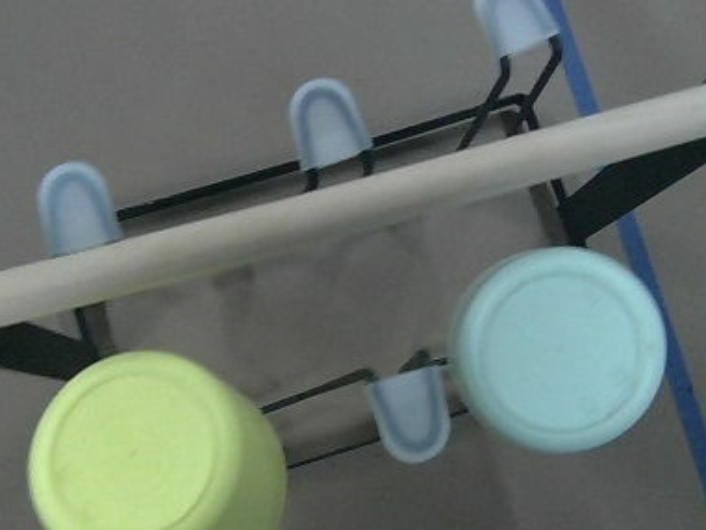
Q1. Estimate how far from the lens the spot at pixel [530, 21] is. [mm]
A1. 257

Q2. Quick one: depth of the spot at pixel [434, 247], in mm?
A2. 408

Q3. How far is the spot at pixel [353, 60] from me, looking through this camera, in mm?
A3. 423

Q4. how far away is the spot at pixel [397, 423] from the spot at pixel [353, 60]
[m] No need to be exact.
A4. 0.23

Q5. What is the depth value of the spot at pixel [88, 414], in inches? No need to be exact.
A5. 9

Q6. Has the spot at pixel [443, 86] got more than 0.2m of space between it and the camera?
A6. yes

